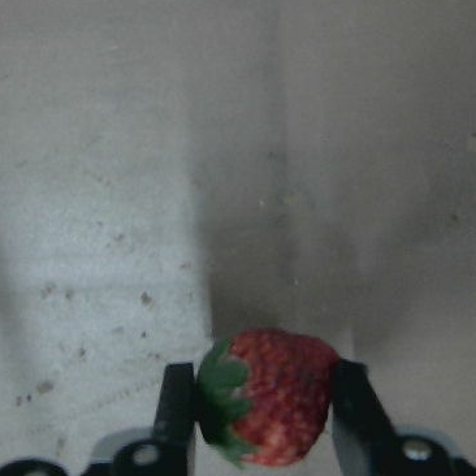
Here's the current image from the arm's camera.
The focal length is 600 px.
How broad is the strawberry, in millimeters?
Probably around 33 millimeters.
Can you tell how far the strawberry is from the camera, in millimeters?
Roughly 146 millimeters from the viewpoint.
